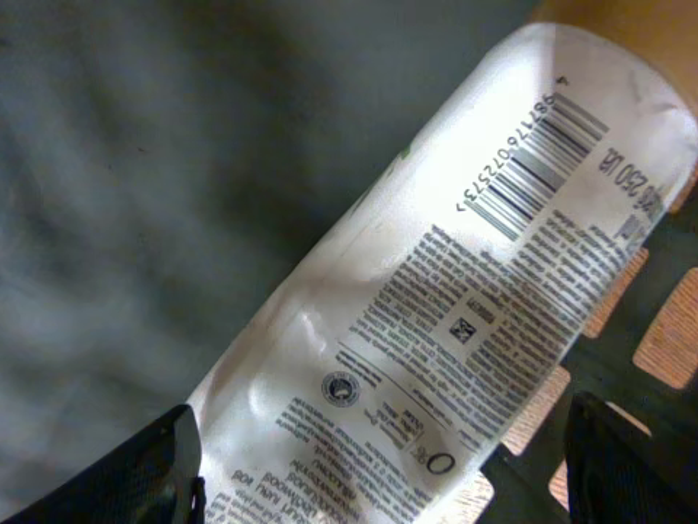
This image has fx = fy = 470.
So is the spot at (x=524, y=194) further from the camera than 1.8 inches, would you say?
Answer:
yes
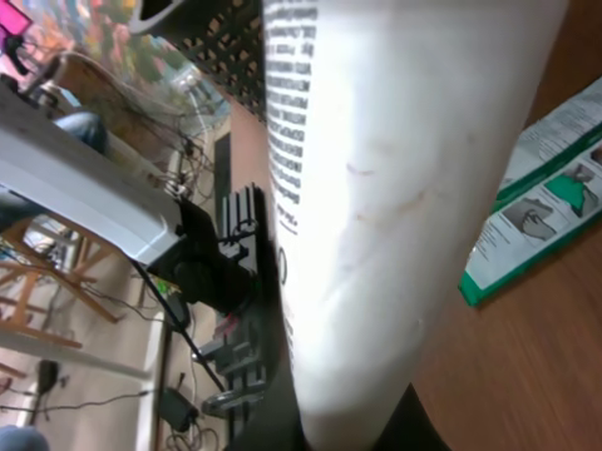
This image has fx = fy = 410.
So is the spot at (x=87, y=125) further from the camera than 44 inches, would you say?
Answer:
yes
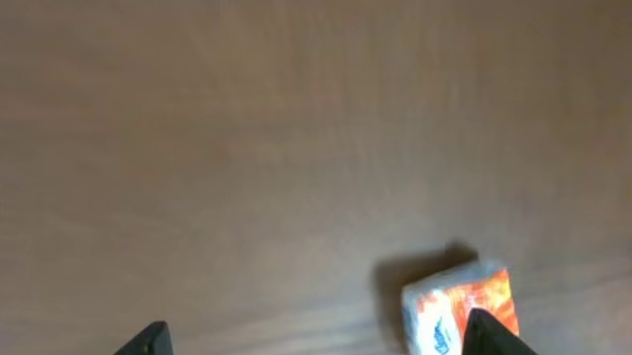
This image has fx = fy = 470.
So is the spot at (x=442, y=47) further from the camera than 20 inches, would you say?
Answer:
no
